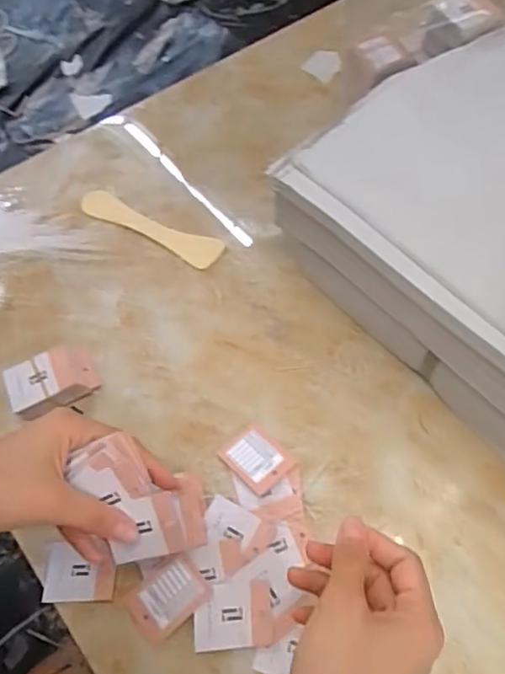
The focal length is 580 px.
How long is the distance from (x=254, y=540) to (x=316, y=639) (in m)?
0.134

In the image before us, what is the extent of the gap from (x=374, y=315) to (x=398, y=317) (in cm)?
3.1

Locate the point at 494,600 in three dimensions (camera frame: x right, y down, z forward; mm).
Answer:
(162, 176, 377)

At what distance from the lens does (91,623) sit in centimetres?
39.5

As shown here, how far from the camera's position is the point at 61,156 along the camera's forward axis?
0.641 metres

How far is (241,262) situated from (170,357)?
114 millimetres

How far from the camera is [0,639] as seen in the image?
410mm

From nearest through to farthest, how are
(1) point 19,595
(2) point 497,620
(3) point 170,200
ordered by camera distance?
1. (2) point 497,620
2. (1) point 19,595
3. (3) point 170,200

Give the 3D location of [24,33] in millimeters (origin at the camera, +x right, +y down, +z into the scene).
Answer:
(-300, -404, 805)

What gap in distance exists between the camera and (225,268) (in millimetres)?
538

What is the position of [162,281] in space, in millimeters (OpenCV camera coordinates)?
(-80, -50, 536)

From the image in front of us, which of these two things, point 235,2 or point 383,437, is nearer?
point 383,437

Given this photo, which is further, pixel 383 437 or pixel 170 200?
pixel 170 200

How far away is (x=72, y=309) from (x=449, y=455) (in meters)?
0.335

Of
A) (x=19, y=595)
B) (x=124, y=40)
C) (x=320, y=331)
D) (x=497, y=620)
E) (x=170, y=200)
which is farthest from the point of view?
(x=124, y=40)

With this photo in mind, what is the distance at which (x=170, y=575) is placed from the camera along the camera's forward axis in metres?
0.396

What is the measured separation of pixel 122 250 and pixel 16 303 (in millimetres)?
103

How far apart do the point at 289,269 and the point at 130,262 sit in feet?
0.481

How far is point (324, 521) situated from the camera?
410 mm

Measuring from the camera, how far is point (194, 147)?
0.625 metres

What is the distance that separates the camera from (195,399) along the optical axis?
1.545 feet

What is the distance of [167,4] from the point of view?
817 mm

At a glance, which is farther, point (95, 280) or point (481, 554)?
point (95, 280)
